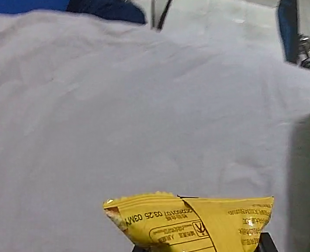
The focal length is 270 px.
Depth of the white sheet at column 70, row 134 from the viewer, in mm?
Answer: approx. 342mm
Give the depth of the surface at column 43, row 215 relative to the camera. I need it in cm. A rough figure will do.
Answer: approx. 30cm
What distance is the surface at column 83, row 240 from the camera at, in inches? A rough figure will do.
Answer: approx. 11in
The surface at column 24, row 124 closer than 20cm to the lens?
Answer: no
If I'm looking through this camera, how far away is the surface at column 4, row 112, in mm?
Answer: approx. 352mm
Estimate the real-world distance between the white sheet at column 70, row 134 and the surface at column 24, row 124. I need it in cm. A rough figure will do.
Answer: approx. 7cm
